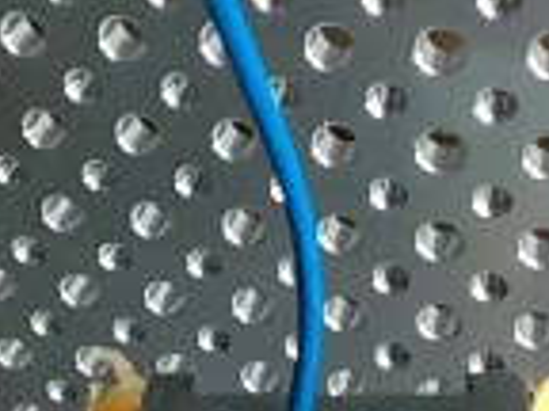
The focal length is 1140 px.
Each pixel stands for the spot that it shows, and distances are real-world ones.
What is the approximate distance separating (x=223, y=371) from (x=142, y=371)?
0.019 metres

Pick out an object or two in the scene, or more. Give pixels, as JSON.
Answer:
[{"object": "blue cable", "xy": [261, 108]}]

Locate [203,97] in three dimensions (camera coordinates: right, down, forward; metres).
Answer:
(-0.013, -0.021, 0.222)

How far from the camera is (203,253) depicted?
246mm

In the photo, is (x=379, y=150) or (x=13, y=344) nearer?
(x=379, y=150)

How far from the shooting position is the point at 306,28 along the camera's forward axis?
0.687 ft

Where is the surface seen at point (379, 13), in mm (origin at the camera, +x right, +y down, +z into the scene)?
(19, -34, 205)

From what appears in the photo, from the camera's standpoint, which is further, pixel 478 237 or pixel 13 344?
pixel 13 344

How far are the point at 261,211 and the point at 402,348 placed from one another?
45mm

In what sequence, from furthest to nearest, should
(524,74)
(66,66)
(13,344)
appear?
1. (13,344)
2. (66,66)
3. (524,74)

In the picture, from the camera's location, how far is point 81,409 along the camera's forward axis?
0.903ft

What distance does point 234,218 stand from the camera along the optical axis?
239 mm

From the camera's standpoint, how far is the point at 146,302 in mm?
253

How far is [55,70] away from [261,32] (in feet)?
0.142

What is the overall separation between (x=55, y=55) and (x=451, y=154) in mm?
79

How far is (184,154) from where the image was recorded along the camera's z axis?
23.0 centimetres

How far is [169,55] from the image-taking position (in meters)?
0.219

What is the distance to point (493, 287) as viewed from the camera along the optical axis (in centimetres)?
23.2
